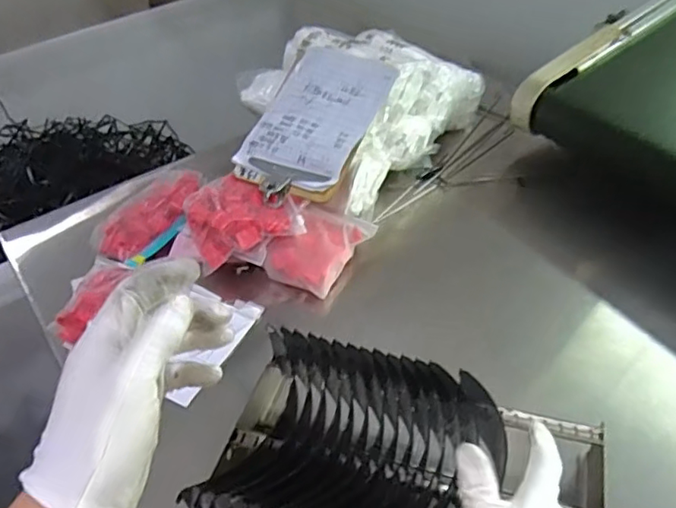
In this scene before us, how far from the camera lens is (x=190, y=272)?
0.37 metres

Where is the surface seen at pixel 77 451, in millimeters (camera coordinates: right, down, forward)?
(-128, 97, 284)

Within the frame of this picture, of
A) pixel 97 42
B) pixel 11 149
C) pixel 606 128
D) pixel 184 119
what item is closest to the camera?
pixel 606 128

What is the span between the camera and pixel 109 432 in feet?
0.92

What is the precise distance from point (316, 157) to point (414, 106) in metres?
0.20

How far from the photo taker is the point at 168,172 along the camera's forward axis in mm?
841

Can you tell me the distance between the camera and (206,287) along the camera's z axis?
0.73 meters

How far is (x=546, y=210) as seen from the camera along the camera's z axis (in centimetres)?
79.5

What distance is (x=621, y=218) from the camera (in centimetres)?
74.2

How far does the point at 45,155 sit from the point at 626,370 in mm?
1206

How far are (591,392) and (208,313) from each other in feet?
1.35

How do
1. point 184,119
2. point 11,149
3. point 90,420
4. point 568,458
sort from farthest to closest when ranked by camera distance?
1. point 184,119
2. point 11,149
3. point 568,458
4. point 90,420

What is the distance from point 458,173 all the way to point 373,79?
0.21 metres

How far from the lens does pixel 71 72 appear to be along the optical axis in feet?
4.86

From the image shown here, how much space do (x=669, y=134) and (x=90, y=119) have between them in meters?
1.31

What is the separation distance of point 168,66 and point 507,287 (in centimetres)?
131.5

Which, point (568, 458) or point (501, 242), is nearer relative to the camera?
point (568, 458)

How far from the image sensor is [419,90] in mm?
820

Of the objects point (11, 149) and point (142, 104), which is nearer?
point (11, 149)

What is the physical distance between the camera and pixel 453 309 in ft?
2.30

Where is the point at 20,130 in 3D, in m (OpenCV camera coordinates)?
(-0.744, -0.289, 1.356)

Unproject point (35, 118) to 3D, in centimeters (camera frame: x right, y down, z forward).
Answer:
(-72.6, -32.5, 138.7)
